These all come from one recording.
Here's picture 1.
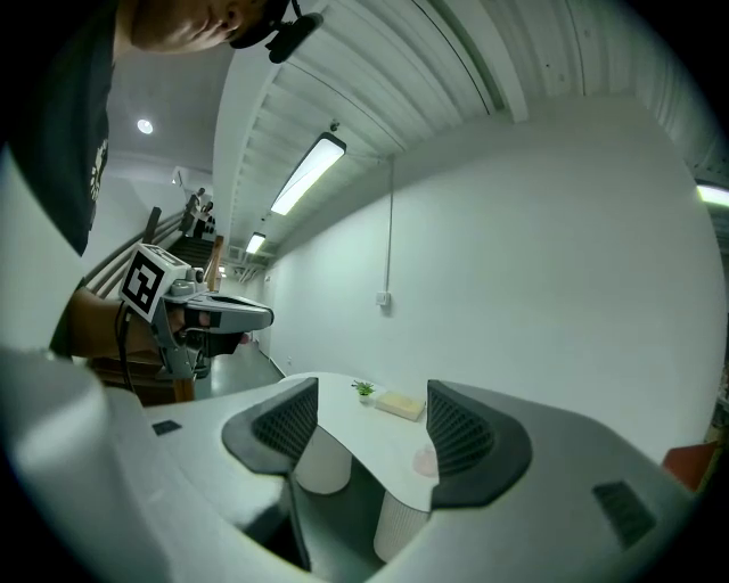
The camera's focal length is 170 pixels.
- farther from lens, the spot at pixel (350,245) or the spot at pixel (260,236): the spot at pixel (260,236)
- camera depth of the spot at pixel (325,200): 2.04 m
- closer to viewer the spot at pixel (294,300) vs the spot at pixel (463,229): the spot at pixel (463,229)
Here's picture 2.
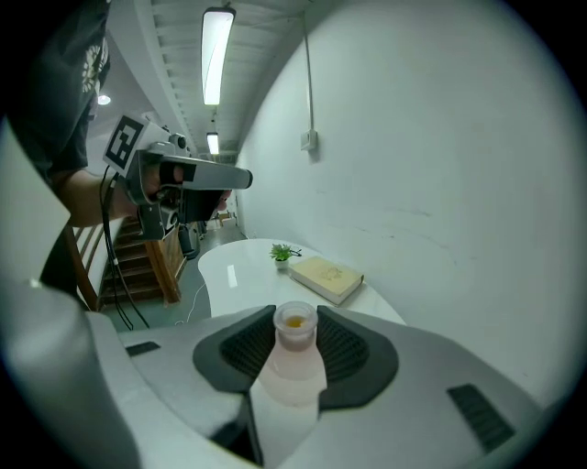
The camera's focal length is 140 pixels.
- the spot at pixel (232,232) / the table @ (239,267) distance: 4.19 m
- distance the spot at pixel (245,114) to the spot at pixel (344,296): 2.91 m
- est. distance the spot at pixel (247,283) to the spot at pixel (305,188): 0.58 m
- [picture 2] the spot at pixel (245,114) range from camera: 1.87 m
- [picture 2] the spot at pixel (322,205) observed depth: 0.66 m
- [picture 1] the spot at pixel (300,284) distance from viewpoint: 2.27 m
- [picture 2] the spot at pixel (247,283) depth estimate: 0.49 m
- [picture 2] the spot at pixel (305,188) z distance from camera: 0.77 m
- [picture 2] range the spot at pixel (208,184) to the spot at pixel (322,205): 0.59 m
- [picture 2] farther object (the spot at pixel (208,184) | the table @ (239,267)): the table @ (239,267)
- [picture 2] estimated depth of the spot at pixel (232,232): 4.38 m
